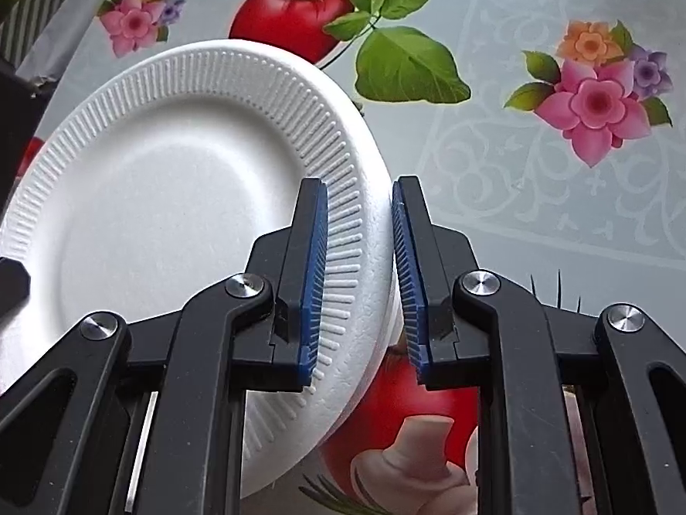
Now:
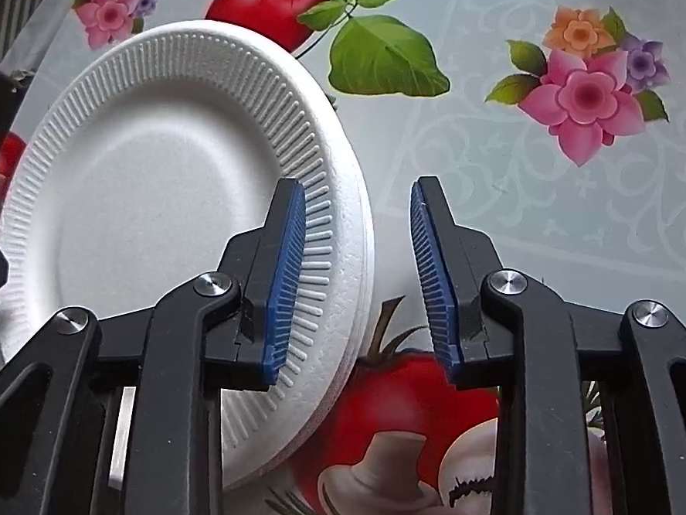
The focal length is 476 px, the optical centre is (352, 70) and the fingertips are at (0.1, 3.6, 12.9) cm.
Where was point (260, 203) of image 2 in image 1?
[284, 210]
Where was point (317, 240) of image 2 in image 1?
[346, 244]
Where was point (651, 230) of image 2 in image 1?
[657, 224]
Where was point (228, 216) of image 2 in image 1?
[249, 225]
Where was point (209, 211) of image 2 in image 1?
[229, 220]
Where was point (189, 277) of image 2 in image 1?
[218, 279]
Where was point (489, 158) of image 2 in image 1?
[506, 160]
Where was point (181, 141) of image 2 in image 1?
[203, 153]
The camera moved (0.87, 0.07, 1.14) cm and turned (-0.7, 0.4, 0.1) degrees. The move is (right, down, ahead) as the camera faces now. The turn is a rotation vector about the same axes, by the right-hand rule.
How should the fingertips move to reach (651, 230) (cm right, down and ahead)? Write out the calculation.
Match in image 1: (657, 224)
Lens distortion: too large to triangulate
Depth ≈ 11.0 cm
Right of the camera ≈ 8.5 cm
Down from the camera ≈ 4.5 cm
From the fingertips = (right, down, depth) − fingertips = (8.5, 4.5, 11.0) − (0.1, 3.6, 12.9) = (8.4, 0.9, -1.9) cm
Between the fingers? no
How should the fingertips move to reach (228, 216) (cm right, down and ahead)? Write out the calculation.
Match in image 1: (249, 225)
Lens distortion: too large to triangulate
Depth ≈ 14.5 cm
Right of the camera ≈ -4.0 cm
Down from the camera ≈ 4.7 cm
From the fingertips = (right, down, depth) − fingertips = (-4.0, 4.7, 14.5) − (0.1, 3.6, 12.9) = (-4.1, 1.1, 1.6) cm
Between the fingers? maybe
